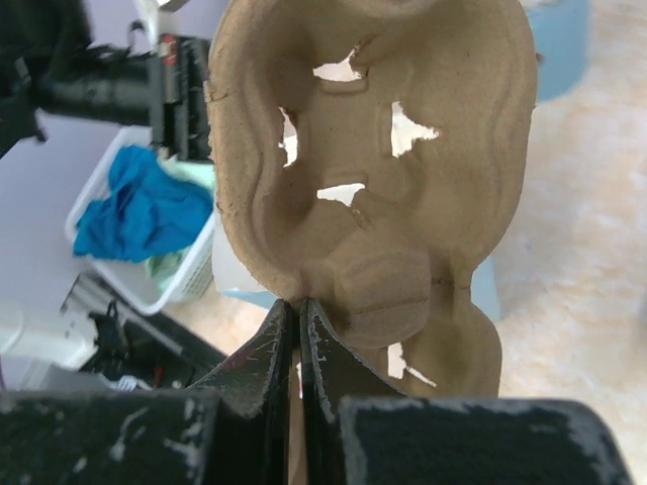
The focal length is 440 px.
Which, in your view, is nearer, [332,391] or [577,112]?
[332,391]

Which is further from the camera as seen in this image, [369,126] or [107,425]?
[369,126]

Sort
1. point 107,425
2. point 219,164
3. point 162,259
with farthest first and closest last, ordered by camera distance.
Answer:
point 162,259
point 219,164
point 107,425

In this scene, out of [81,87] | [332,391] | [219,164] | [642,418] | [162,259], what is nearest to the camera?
[332,391]

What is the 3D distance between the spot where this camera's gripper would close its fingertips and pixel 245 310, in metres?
0.556

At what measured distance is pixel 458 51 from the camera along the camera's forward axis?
14.0 centimetres

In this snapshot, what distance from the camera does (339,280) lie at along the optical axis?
140 millimetres

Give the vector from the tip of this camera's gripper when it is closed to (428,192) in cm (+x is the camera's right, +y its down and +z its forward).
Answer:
(4.7, -4.0, 1.4)

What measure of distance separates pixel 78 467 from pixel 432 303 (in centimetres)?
14.4

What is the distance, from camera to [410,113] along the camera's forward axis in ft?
0.526

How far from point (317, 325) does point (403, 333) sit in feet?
0.153

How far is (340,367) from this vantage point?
88 millimetres

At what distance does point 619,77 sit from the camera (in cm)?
54.2

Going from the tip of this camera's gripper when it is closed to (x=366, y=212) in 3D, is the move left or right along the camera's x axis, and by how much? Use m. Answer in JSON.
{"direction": "right", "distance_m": 0.024}

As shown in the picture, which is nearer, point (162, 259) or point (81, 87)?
point (81, 87)

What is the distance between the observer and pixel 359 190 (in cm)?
16.9

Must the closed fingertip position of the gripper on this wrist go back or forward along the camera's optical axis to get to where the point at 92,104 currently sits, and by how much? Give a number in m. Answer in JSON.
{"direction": "forward", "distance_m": 0.206}

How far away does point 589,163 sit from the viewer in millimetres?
525

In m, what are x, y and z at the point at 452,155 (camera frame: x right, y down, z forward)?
(0.044, -0.030, 0.153)

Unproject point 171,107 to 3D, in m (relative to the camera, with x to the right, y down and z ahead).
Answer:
(-0.125, -0.110, 0.354)

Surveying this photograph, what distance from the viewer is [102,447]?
1.18 inches

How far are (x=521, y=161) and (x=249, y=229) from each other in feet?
0.295

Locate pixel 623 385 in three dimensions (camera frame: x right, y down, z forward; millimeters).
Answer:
(301, 144, 442)

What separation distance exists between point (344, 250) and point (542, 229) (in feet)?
1.497

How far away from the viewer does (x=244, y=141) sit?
11.9 cm

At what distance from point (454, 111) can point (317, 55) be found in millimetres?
49

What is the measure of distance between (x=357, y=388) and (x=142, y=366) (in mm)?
705
